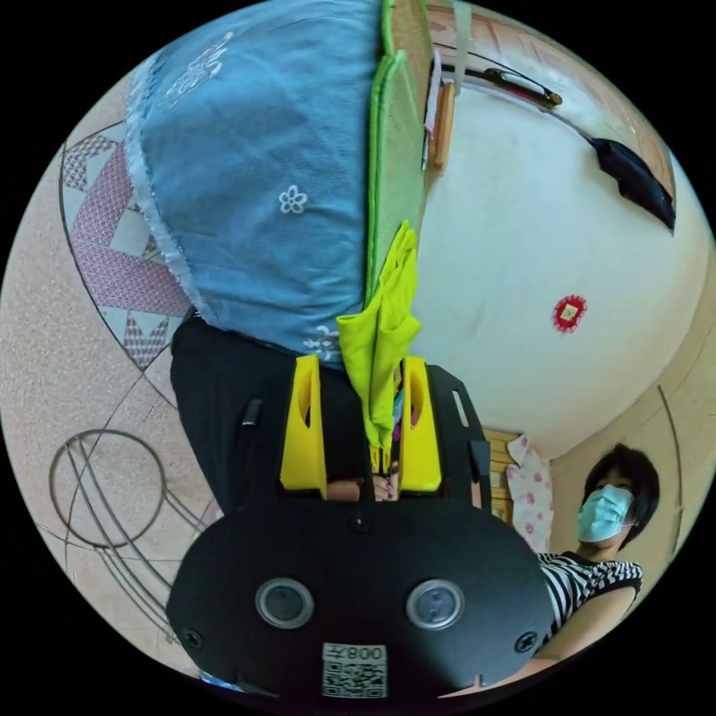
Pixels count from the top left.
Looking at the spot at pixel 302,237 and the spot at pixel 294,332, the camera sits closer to the spot at pixel 302,237.
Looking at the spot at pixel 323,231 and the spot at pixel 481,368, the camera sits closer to the spot at pixel 323,231.
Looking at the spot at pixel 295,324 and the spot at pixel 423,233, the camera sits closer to the spot at pixel 295,324.
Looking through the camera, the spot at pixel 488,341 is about 143.8 cm away.
